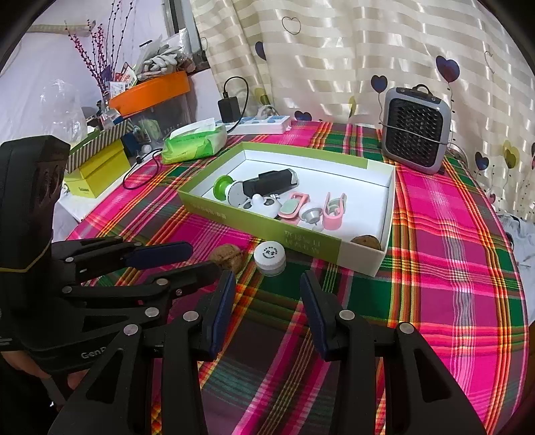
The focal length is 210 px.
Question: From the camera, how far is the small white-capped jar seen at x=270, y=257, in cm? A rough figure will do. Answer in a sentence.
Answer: The small white-capped jar seen at x=270, y=257 appears at a camera distance of 17 cm.

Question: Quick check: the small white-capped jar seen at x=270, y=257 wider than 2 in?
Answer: nope

